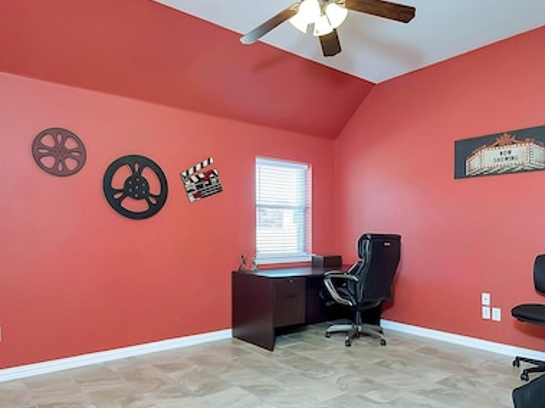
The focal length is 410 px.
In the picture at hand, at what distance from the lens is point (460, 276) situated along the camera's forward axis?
13.2 feet

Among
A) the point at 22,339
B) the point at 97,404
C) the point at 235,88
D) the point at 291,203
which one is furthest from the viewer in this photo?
the point at 291,203

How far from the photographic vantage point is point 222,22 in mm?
3517

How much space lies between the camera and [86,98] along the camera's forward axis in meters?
3.61

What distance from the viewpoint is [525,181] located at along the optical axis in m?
3.63

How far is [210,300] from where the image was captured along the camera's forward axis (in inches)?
167

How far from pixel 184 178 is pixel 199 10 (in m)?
1.54

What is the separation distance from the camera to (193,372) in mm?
3256

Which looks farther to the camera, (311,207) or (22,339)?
(311,207)

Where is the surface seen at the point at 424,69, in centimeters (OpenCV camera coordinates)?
(163, -143, 443)

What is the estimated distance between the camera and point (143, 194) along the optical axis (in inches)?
152

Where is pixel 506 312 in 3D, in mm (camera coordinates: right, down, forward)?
(2153, 1001, 3657)

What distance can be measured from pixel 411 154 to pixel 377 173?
1.62ft

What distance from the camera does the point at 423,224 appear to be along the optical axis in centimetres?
439

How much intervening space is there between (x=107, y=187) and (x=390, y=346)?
3046 millimetres

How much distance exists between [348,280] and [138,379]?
2142 mm

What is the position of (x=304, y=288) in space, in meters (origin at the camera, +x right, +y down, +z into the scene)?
(0.33, 0.87, 4.17)

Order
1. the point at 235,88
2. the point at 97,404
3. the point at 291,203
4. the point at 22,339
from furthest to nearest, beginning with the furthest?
the point at 291,203 > the point at 235,88 > the point at 22,339 > the point at 97,404

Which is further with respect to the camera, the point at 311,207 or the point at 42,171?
the point at 311,207

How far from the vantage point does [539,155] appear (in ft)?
11.6

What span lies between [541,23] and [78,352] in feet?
15.8

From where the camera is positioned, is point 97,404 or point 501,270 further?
point 501,270

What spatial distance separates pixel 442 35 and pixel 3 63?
360 cm
